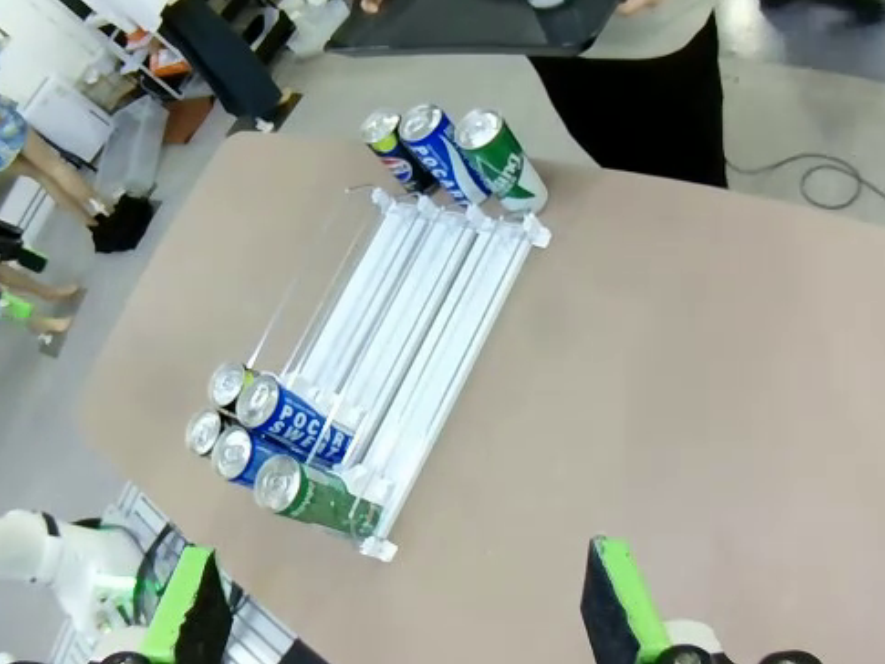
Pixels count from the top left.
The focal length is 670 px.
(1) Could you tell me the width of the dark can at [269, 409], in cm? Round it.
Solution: 5 cm
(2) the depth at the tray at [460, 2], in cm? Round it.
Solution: 69 cm
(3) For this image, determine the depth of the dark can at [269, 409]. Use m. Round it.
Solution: 0.60 m
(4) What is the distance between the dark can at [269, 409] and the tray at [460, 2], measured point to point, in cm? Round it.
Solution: 50 cm
